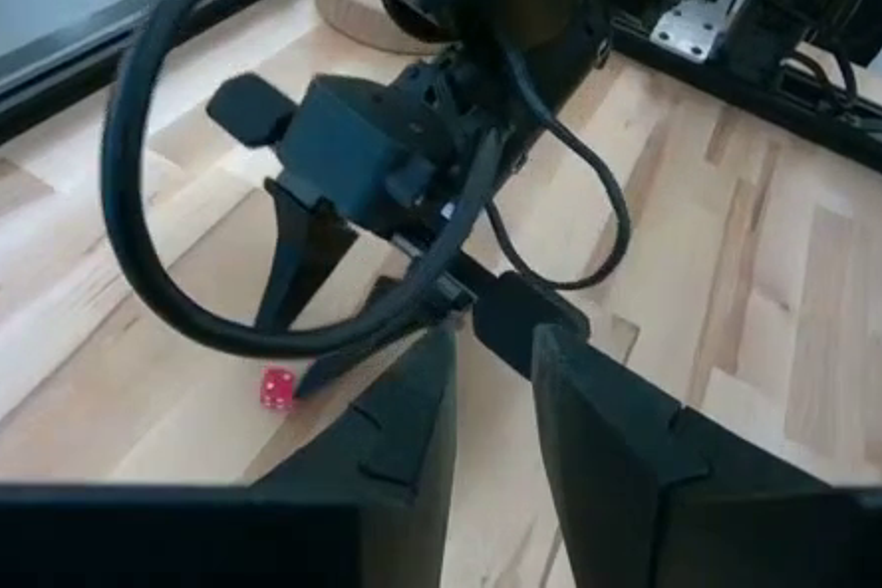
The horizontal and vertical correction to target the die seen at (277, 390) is 3.4 inches to the left and 4.4 inches down.
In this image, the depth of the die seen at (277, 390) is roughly 11.6 inches.
